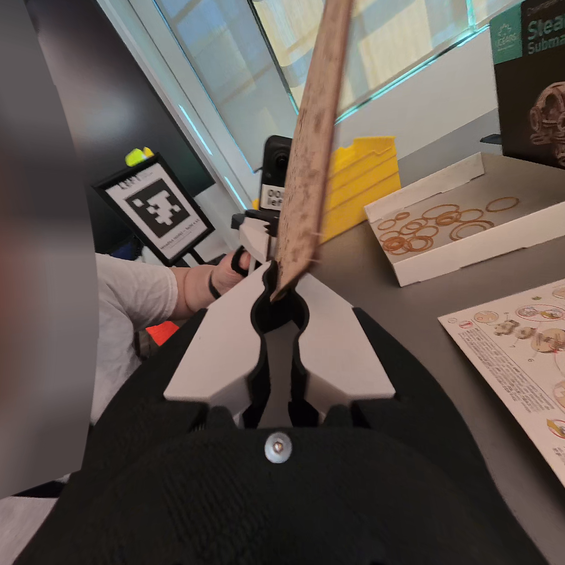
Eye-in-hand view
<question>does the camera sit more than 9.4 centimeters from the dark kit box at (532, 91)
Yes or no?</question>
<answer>Yes</answer>
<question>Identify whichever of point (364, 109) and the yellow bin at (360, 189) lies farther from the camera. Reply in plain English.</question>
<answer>Of point (364, 109) and the yellow bin at (360, 189), the more remote from the camera is point (364, 109).</answer>
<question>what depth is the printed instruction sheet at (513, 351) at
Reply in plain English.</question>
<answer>From the viewpoint of this photo, the printed instruction sheet at (513, 351) is 15.6 centimeters away.</answer>
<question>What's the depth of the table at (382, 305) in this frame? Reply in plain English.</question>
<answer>Measured from the camera, the table at (382, 305) is 25.8 centimeters away.</answer>
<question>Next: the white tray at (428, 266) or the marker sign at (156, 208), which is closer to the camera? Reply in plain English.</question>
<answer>From the camera's viewpoint, the closer of the white tray at (428, 266) and the marker sign at (156, 208) is the white tray.</answer>
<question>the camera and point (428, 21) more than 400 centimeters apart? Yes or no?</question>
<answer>No</answer>
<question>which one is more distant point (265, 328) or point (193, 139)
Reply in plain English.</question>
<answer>Between point (193, 139) and point (265, 328), the one that lies farther from the camera is point (193, 139).</answer>
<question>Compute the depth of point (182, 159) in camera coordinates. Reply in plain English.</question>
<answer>The camera is separated from point (182, 159) by 127.5 centimeters.</answer>
